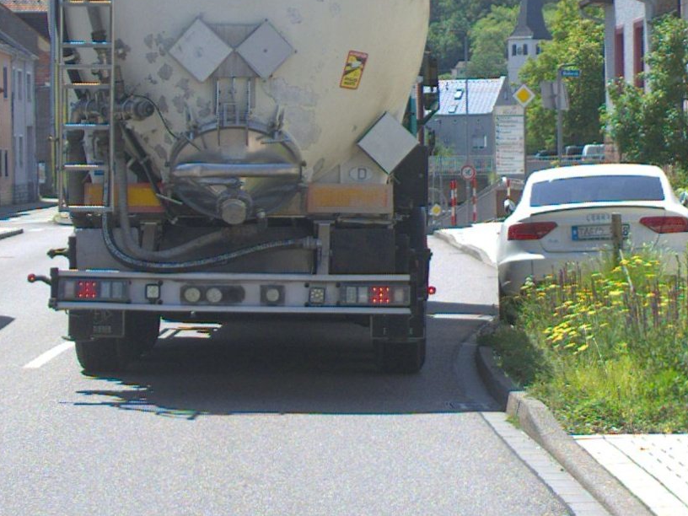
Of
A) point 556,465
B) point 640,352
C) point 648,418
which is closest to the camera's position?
point 556,465

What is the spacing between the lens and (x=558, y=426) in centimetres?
1575

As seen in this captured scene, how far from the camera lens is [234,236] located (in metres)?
18.3

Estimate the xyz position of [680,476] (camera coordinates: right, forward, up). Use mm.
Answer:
(1563, 13438, -1006)

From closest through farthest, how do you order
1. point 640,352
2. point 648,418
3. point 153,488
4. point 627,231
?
point 153,488
point 648,418
point 640,352
point 627,231

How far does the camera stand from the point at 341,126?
18.3 meters

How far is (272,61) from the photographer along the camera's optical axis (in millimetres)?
17853

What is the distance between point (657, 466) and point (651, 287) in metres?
6.66

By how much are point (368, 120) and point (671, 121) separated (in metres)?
33.7

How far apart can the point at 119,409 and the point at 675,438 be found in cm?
402

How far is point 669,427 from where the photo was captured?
15.5 m

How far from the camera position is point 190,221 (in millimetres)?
18564

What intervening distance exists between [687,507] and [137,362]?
8521mm

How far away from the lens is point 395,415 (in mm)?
17690

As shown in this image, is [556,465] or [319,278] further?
[319,278]

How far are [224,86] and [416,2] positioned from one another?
4.49 ft

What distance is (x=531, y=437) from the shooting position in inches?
625

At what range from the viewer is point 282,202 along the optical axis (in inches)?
719

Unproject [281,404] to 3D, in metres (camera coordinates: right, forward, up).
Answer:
(-0.40, 18.18, -0.91)

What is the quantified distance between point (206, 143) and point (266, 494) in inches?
202

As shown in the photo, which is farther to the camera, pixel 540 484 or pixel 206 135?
pixel 206 135

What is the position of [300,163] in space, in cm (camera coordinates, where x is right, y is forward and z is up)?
(-27, 1807, 58)
